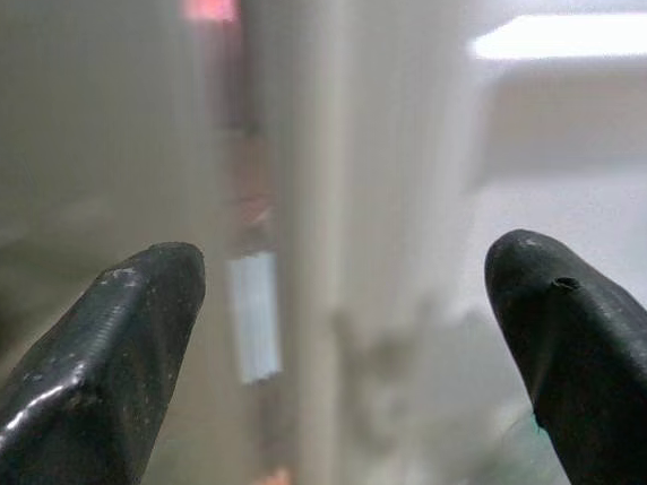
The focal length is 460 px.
Query: Which object, pixel (554, 348) or pixel (348, 59), has more distance to the camera?
Result: I'd go with pixel (348, 59).
Query: What distance separates pixel (279, 341) from the camera? A rough figure will do.
Result: 34 cm, roughly.
Query: Figure out whether pixel (188, 285) or pixel (44, 349) is nearer the camera.
Result: Pixel (44, 349) is nearer.
Query: Please compute the straight-line distance between pixel (554, 348) and pixel (44, 349). A rough figure will do.
Result: Roughly 8 cm.
Query: How far off is pixel (253, 11) from whoever took this picture? A rough figure will do.
Result: Approximately 23 cm.
Query: I need to know: is pixel (578, 380) over 4 cm from the camera? (yes/no)
Result: Yes.
Query: Tell me the distance between pixel (348, 59) and pixel (279, 341). A rough figure will do.
Result: That's roughly 21 cm.
